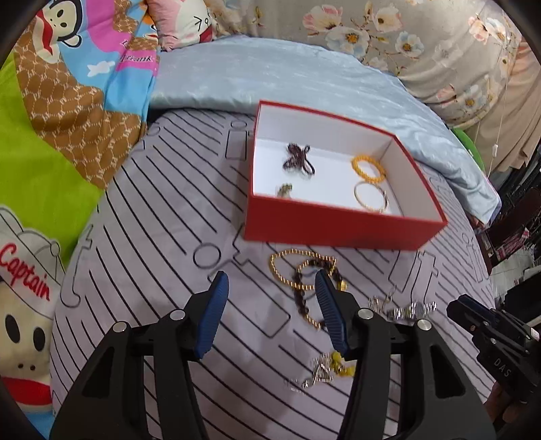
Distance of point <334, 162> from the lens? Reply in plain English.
The depth is 0.301 m.
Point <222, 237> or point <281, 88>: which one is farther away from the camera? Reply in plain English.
It would be point <281, 88>.
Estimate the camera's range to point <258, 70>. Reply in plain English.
I'd say 0.418 m.
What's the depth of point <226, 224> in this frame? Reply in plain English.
Maybe 0.206 m.
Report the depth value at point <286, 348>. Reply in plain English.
The depth is 0.149 m.
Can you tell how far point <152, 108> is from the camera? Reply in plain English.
The camera is 0.296 m from point <152, 108>.
